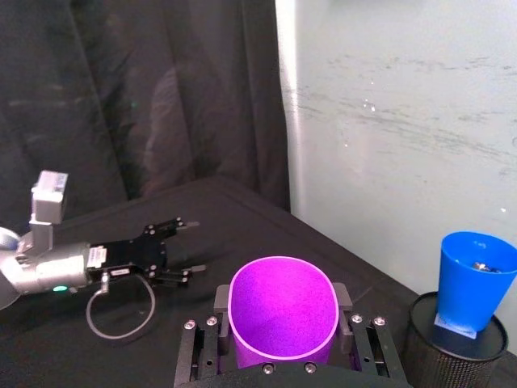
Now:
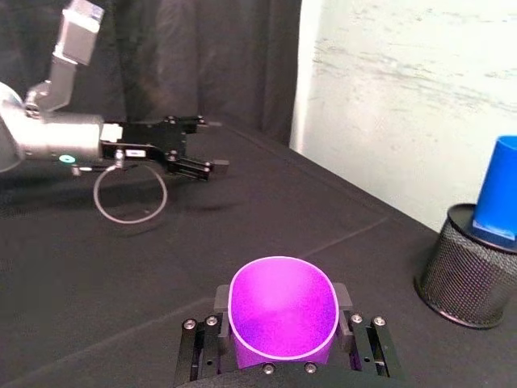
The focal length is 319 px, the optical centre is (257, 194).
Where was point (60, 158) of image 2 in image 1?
[54, 289]
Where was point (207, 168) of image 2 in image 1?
[185, 278]
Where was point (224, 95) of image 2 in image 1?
[217, 157]
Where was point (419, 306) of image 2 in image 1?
out of view
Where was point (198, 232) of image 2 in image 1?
hidden
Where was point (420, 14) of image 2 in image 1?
[389, 63]
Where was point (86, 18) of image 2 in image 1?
[50, 193]
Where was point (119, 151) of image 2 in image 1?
[104, 274]
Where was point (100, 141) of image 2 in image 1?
[86, 268]
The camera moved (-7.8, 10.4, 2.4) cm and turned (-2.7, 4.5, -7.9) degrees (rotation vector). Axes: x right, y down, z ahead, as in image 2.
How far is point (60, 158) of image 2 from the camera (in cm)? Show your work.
Match in image 1: (54, 289)
Lens distortion: small
Without the rotation = (54, 289) rotated by (2.7, -4.5, 7.9) degrees = (9, 246)
Parallax in y = 246 − 158 = 88 px
Pixels from centre = 246 − 194 = 52 px
Depth = (focal length × move down − pixels from centre × move ahead) / parallax = (319 × 10.4 − 52 × 2.4) / 88 = (3317.6 − 124.8) / 88 = 3192.8 / 88 = 36.3 cm
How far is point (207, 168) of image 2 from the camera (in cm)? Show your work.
Match in image 1: (185, 278)
Lens distortion: small
Without the rotation = (185, 278) rotated by (2.7, -4.5, 7.9) degrees = (149, 251)
Parallax in y = 251 − 168 = 83 px
Pixels from centre = 251 − 194 = 57 px
Depth = (focal length × move down − pixels from centre × move ahead) / parallax = (319 × 10.4 − 57 × 2.4) / 83 = (3317.6 − 136.8) / 83 = 3180.8 / 83 = 38.3 cm
